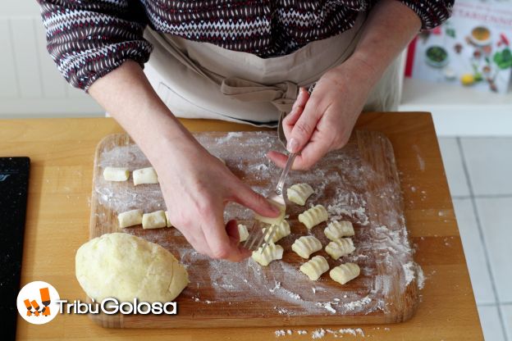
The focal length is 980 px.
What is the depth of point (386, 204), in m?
1.192
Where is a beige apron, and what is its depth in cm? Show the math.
Pixel: (250, 78)
Endpoints: (149, 78), (395, 75)
Span in the image = sqrt((395 - 149)^2 + (78 - 75)^2) = 246 px
Actual span ≈ 31.0 cm
Distance from the camera = focal length * actual span / span in the image = 980 * 31.0 / 246 = 123.5 cm
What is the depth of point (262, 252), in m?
1.126
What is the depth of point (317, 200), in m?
1.197
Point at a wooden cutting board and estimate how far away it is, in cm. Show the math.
Pixel: (280, 281)
Endpoints: (90, 222), (410, 249)
Span in the image = sqrt((410 - 90)^2 + (249 - 222)^2) = 321 px
Actual span ≈ 37.6 cm
Distance from the camera = focal length * actual span / span in the image = 980 * 37.6 / 321 = 114.8 cm
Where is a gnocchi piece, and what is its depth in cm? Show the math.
Pixel: (313, 216)
Endpoints: (300, 221), (326, 211)
Span in the image = sqrt((326 - 300)^2 + (221 - 211)^2) = 28 px
Actual span ≈ 3.4 cm
Distance from the camera = focal length * actual span / span in the image = 980 * 3.4 / 28 = 119.0 cm
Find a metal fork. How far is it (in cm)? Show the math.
Pixel: (275, 197)
Endpoints: (257, 248), (311, 84)
Span in the image = sqrt((311 - 257)^2 + (248 - 84)^2) = 173 px
Actual span ≈ 19.5 cm
Distance from the camera = focal length * actual span / span in the image = 980 * 19.5 / 173 = 110.5 cm
